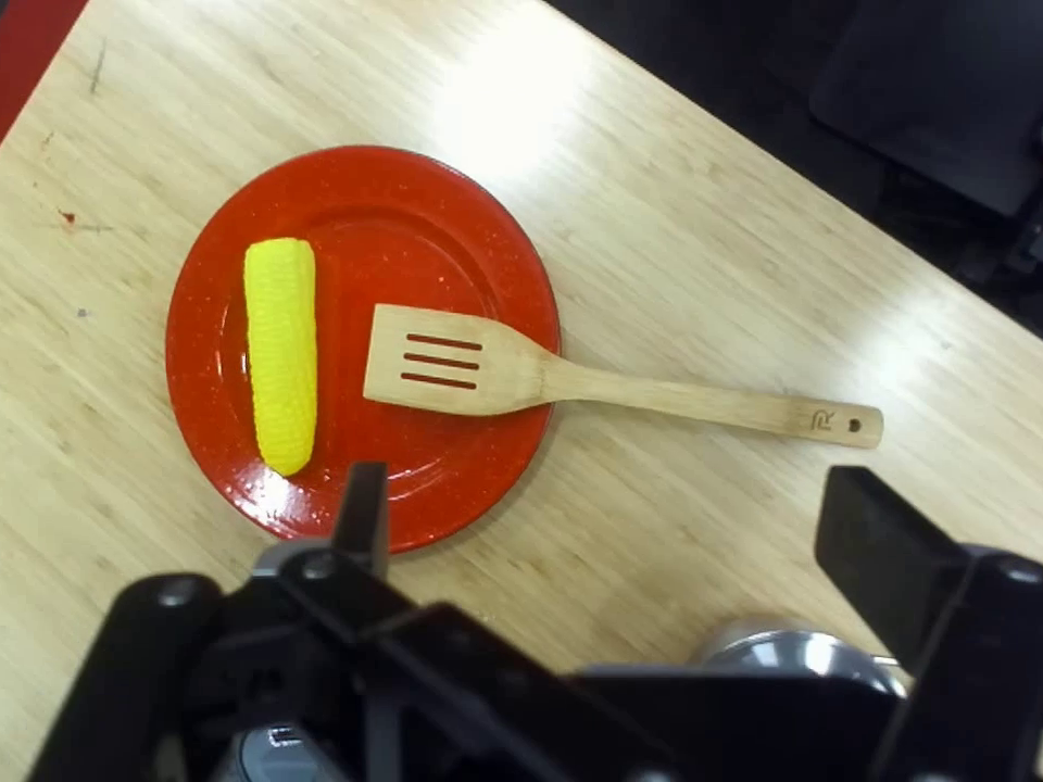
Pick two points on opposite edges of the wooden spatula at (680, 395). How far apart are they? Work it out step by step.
True size ≈ 29.9 cm
Edge pixels: (370, 351), (883, 424)
Size in the image = √((883 - 370)² + (424 - 351)²) = 518 px
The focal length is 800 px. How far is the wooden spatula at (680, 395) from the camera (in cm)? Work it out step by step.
Depth = focal length × true size / size in the image = 800 × 29.9 / 518 = 46.2 cm
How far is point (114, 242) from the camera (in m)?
0.548
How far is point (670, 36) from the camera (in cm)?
130.6
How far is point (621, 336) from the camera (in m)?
0.488
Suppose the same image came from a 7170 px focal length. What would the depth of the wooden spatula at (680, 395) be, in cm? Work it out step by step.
Depth = focal length × true size / size in the image = 7170 × 29.9 / 518 = 413.9 cm
